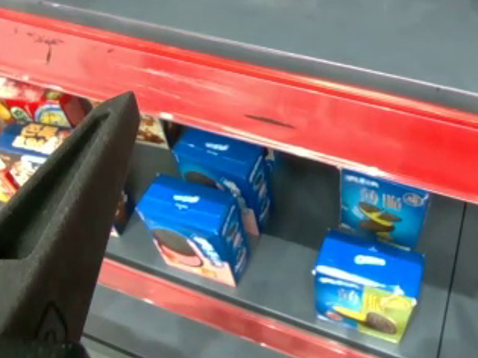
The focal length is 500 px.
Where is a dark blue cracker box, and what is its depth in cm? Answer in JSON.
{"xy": [367, 275], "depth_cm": 47.5}
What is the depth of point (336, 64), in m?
0.237
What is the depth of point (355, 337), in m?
0.570
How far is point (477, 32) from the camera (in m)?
0.246
